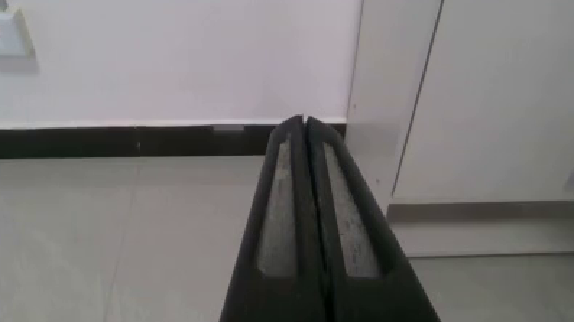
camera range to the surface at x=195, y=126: 73.0 cm
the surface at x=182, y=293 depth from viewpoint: 60.2 cm
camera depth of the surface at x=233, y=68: 68.1 cm
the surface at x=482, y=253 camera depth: 67.5 cm
